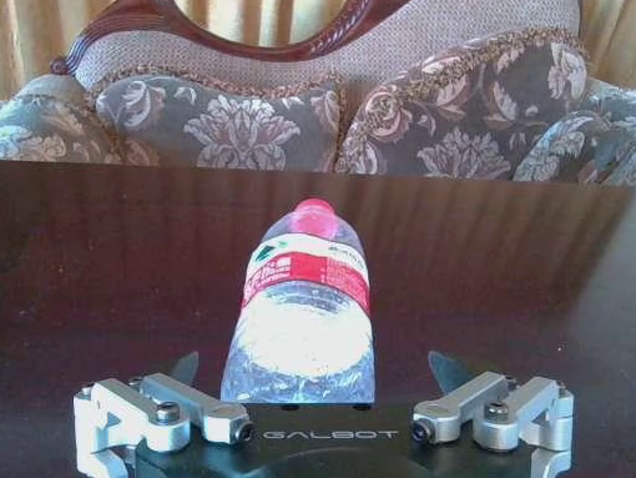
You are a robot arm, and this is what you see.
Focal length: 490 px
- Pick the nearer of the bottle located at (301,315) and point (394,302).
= bottle located at (301,315)
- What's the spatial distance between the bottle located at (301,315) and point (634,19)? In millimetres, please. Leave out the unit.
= 2787
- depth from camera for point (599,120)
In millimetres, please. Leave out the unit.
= 1344
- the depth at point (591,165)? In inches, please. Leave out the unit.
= 48.6
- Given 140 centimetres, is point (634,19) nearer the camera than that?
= nope
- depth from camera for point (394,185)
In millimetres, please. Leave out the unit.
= 492
